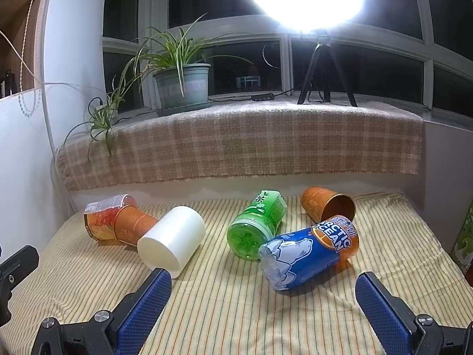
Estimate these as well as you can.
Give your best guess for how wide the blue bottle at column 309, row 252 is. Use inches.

Roughly 2.4 inches.

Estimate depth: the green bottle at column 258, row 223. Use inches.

Roughly 11.8 inches.

